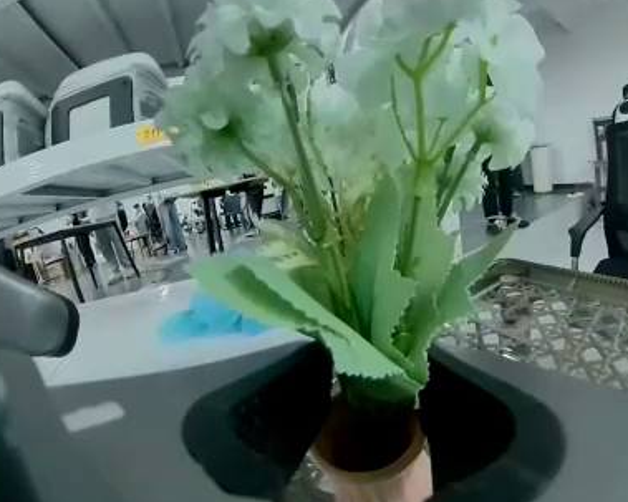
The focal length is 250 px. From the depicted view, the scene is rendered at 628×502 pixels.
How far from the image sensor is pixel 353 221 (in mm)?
85

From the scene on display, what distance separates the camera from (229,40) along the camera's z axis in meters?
0.07

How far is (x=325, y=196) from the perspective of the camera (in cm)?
8.8

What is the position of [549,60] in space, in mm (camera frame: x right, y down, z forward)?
(3160, -2679, 1903)

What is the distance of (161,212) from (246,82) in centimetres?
493.1

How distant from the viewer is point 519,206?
2.24 metres

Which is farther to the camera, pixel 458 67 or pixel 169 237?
pixel 169 237

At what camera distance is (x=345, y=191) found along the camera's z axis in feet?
0.28

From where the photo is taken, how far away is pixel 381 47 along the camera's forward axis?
0.205 ft

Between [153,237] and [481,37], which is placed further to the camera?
[153,237]

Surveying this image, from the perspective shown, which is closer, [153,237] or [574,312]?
[574,312]

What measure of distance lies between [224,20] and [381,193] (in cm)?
7.8

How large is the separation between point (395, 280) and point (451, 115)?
0.194ft

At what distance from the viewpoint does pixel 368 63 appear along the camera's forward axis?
6.6 cm

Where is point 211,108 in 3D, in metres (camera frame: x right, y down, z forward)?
(-0.040, -0.051, 0.084)

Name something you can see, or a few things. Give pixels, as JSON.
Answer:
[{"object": "small pinkish vase", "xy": [381, 486]}]

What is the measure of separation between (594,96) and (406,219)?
14.028ft

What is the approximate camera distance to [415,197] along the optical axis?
76mm
